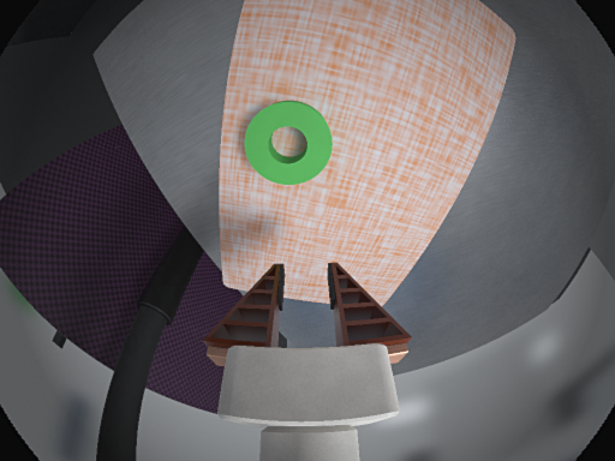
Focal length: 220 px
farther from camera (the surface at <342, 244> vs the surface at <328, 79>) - The surface at <342, 244>
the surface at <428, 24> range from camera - 10.7 cm
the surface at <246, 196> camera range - 21.7 cm
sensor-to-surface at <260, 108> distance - 16.4 cm
